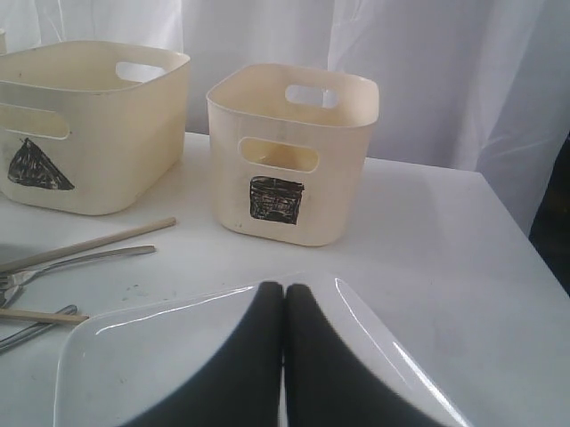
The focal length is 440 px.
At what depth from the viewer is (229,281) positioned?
430mm

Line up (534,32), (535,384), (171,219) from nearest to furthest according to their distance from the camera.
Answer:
(535,384) < (171,219) < (534,32)

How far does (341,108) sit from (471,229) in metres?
0.24

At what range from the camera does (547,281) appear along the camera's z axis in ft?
1.54

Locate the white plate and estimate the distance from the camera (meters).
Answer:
(159,355), 0.343 meters

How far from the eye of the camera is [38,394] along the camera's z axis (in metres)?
0.31

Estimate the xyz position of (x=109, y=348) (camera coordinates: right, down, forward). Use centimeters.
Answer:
(-13.5, 12.1, 34.5)

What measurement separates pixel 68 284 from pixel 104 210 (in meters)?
0.12

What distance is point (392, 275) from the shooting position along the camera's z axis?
0.46 metres

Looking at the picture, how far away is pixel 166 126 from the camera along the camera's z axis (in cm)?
56.2

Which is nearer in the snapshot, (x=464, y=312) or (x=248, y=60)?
(x=464, y=312)

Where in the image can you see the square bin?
(295,152)

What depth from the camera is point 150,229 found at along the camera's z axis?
19.54 inches

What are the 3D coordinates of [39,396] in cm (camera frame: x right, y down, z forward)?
(-16.9, 14.0, 30.6)

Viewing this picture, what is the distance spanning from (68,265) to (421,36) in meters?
0.60

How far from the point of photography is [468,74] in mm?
719

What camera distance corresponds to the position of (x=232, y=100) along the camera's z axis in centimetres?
52.6

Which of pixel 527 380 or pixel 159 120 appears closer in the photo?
pixel 527 380

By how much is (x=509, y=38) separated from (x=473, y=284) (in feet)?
1.42
